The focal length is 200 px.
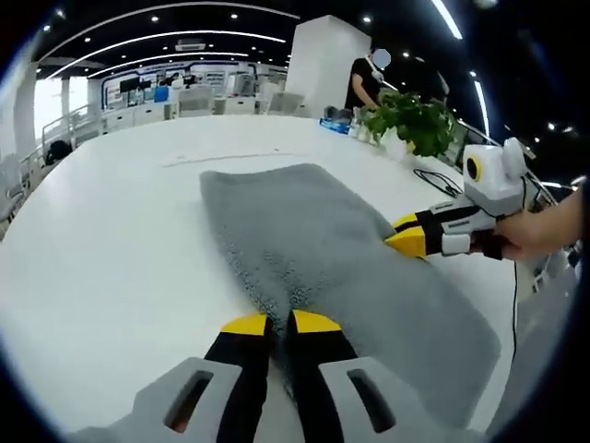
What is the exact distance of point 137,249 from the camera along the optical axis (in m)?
0.145

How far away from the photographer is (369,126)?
2.120ft

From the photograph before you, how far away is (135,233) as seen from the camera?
6.29 inches

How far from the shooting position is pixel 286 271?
0.137 m

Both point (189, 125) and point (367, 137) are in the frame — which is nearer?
point (189, 125)

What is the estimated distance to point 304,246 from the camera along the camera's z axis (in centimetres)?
16.2

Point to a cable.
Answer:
(433,180)

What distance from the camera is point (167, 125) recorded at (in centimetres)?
56.0

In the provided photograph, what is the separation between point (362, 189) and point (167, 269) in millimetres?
314

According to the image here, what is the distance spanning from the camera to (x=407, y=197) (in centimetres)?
34.8

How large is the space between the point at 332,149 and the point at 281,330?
50.3 cm

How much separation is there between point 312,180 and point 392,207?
0.501ft

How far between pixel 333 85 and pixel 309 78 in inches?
15.95

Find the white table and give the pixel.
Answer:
(112, 239)

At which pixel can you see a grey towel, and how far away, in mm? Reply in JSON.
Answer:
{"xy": [324, 249], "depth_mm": 165}

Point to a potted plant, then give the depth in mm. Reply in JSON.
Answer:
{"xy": [415, 120], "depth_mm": 495}

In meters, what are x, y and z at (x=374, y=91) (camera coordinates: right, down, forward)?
(0.702, -1.086, 1.215)

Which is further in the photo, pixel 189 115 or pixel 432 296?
pixel 189 115

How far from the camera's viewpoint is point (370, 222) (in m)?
0.206

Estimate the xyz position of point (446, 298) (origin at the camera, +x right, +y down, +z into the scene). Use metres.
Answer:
(0.162, 0.076, 0.141)

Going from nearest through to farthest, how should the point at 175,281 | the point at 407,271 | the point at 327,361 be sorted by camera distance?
the point at 327,361 → the point at 175,281 → the point at 407,271

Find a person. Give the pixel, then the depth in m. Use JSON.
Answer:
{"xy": [364, 83], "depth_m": 1.189}
